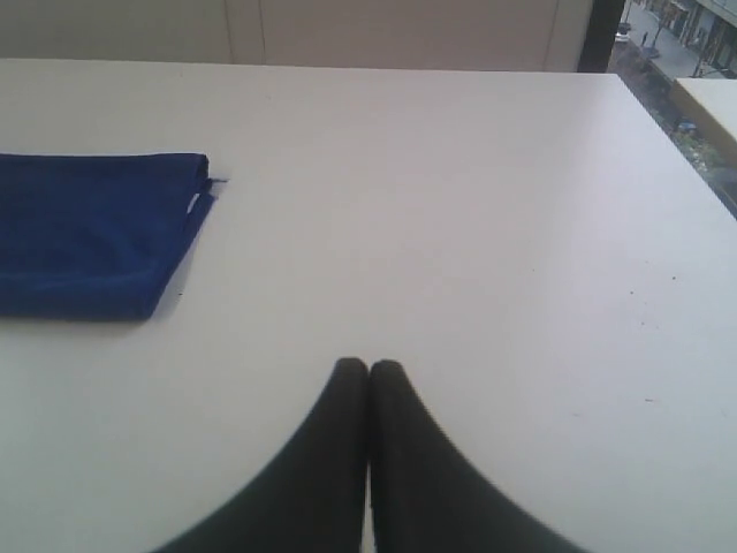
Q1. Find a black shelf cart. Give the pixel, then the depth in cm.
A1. I don't see a black shelf cart.

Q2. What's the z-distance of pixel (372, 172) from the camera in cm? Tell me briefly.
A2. I'd say 49.4 centimeters.

